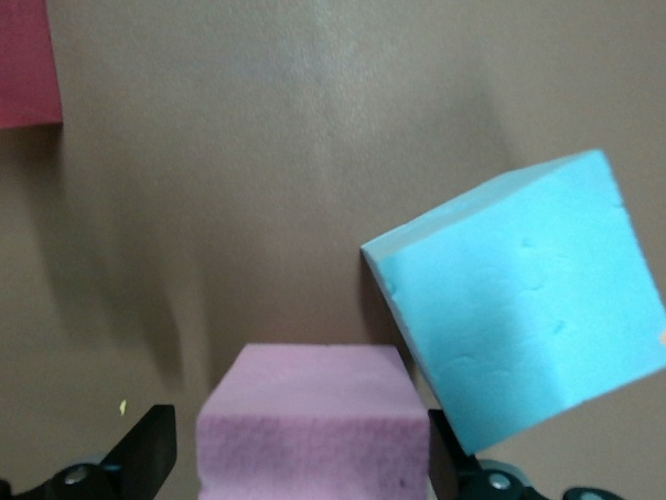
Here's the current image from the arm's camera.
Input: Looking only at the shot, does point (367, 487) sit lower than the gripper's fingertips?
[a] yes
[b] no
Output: [a]
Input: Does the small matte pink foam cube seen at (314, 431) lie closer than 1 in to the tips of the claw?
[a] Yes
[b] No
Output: [b]
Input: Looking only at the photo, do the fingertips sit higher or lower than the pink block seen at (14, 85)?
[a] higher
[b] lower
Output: [b]
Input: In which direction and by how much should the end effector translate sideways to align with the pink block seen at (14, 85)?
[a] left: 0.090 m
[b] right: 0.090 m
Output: [a]
